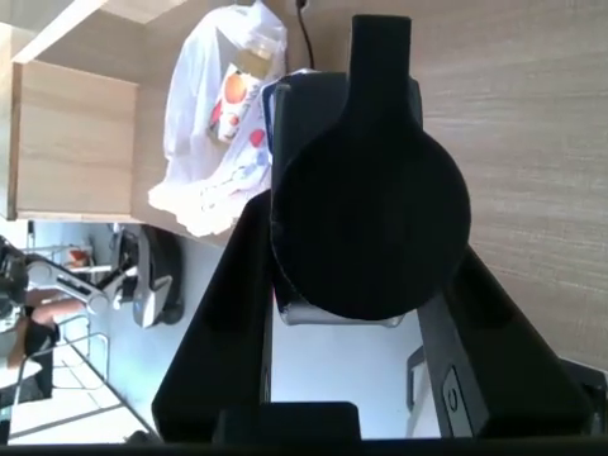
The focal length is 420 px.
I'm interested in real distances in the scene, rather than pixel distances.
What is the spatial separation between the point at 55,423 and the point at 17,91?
272.8 cm

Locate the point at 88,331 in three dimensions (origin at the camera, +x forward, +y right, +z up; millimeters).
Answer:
(3463, -1821, -872)

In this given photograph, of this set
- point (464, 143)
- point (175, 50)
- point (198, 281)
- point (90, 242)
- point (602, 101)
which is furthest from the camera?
point (90, 242)

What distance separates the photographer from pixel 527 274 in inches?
14.28

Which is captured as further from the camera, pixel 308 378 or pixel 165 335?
pixel 165 335

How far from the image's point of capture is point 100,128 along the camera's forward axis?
962mm

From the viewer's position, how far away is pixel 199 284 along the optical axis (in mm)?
2169

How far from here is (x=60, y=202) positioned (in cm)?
93.1

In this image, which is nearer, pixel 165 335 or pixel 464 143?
pixel 464 143

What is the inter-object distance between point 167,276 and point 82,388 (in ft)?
5.533

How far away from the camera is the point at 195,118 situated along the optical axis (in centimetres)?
66.9

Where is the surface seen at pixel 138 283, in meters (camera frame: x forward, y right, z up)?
(2.228, -0.893, -0.298)

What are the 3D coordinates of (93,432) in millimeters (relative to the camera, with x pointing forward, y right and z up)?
(2715, -1397, -1358)

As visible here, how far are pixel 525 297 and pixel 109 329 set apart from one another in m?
3.360

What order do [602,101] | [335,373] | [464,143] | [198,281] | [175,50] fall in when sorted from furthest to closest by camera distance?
[198,281] > [335,373] > [175,50] > [464,143] > [602,101]

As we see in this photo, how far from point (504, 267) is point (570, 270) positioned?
2.05 inches

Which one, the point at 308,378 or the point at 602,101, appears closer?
the point at 602,101

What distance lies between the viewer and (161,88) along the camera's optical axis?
0.913 meters

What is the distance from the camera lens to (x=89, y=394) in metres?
3.120

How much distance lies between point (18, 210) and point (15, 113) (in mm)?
205

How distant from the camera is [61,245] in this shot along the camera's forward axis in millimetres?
4004

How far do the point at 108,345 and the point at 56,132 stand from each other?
107.25 inches

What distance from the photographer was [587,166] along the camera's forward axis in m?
0.332
